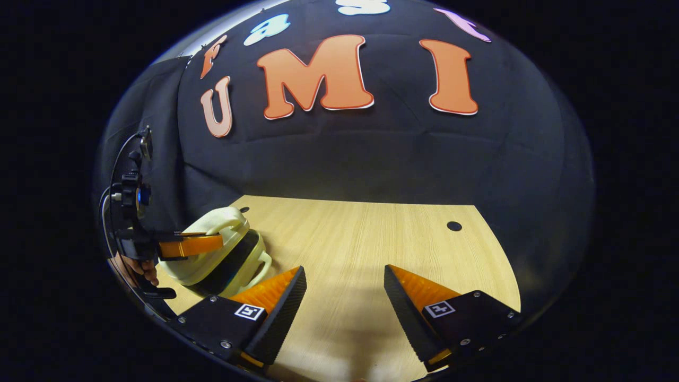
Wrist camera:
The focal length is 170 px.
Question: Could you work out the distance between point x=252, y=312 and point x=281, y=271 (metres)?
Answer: A straight line from point x=252, y=312 to point x=281, y=271 would be 0.346m long.

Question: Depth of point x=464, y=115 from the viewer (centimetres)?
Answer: Point x=464, y=115 appears at a camera distance of 32.1cm.

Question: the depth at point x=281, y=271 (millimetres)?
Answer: From the lens, point x=281, y=271 is about 363mm away.

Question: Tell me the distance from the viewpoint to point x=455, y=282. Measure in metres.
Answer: The distance from the camera to point x=455, y=282 is 0.271m.

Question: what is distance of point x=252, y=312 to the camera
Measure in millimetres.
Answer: Seen from the camera, point x=252, y=312 lies at a depth of 62mm.

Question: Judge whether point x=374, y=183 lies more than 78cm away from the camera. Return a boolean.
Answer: False

